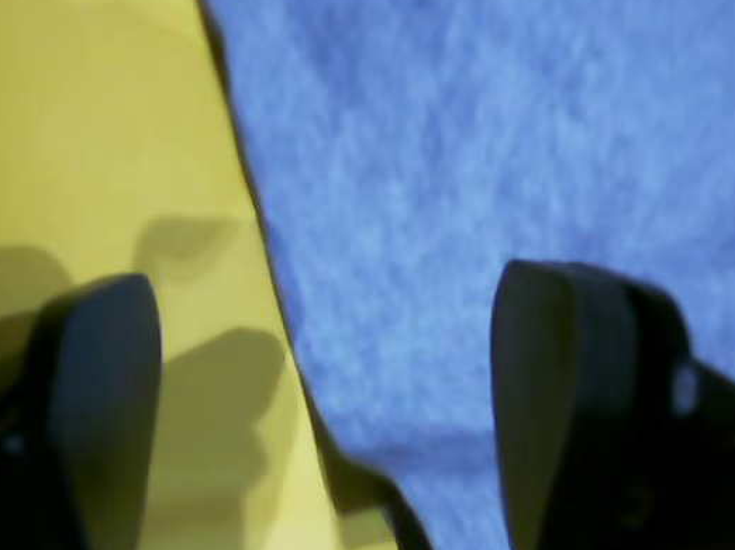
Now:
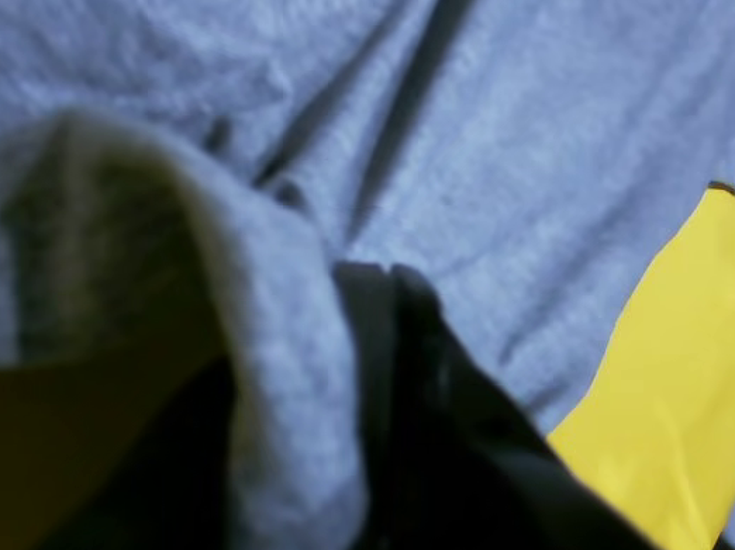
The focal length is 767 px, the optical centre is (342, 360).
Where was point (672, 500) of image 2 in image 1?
out of view
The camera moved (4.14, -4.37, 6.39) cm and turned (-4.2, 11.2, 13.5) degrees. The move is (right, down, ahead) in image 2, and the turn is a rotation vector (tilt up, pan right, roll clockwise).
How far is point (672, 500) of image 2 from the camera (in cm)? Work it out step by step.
Same point in image 1: out of view, so can't triangulate
Estimated depth ≈ 30.9 cm
